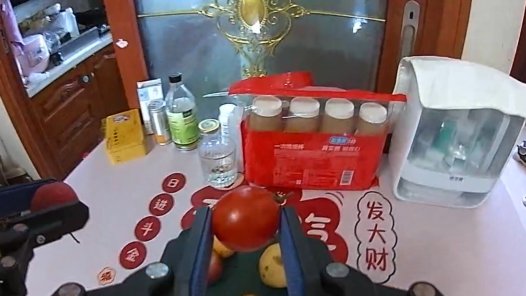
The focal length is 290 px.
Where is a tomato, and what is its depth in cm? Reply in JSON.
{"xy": [245, 218], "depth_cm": 10.5}
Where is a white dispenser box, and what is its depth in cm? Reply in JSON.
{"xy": [460, 138], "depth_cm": 44.7}
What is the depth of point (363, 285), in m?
0.069
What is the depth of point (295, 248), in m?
0.091
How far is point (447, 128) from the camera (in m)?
0.450
